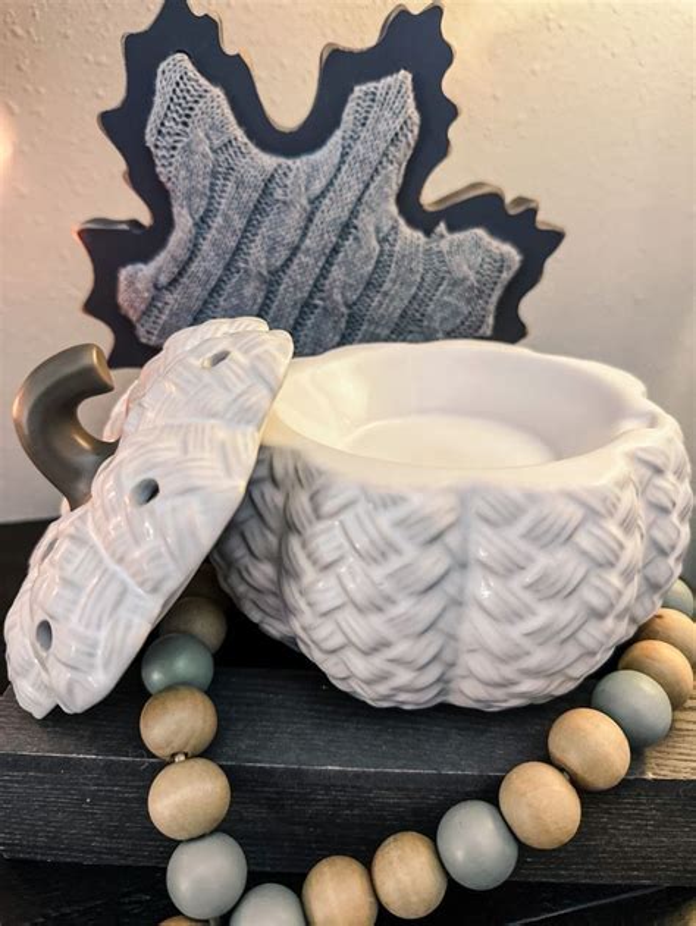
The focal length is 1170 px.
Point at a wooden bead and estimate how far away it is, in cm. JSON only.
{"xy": [539, 804], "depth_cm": 25.5}
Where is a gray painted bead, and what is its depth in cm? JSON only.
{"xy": [476, 846], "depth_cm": 25.7}
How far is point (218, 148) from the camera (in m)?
0.329
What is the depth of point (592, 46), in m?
0.362
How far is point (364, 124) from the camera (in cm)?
33.5
